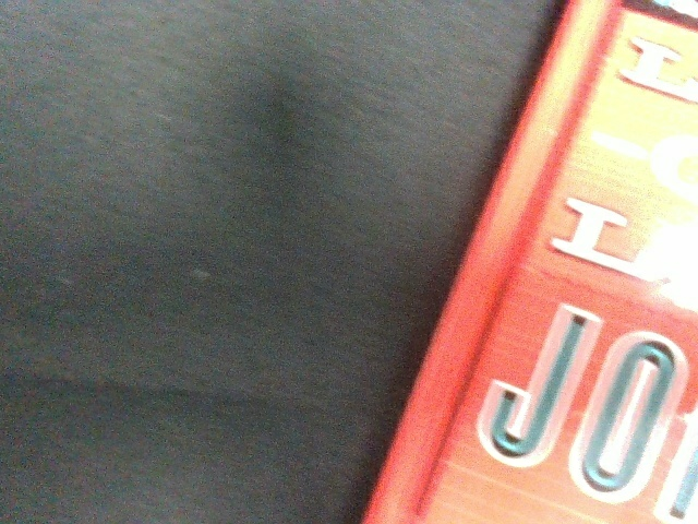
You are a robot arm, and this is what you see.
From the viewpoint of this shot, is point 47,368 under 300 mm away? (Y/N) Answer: Y
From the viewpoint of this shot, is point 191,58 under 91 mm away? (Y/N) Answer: N
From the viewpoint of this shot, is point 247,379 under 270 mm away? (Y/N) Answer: Y
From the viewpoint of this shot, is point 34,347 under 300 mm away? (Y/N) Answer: Y
